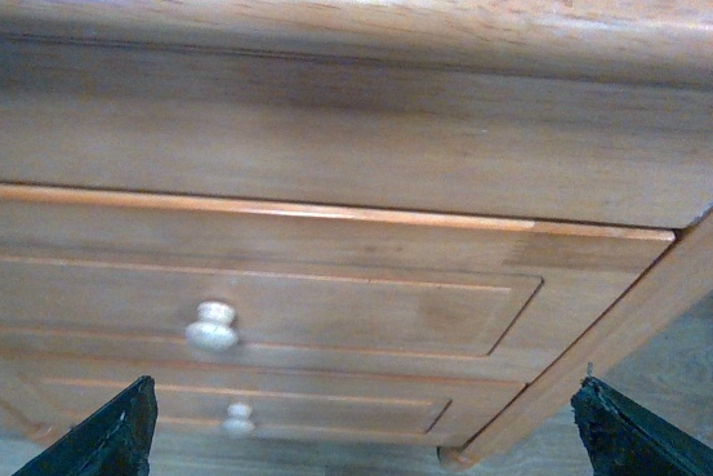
The estimated depth of the drawer at pixel column 326, row 297 from the camera is 233 mm.
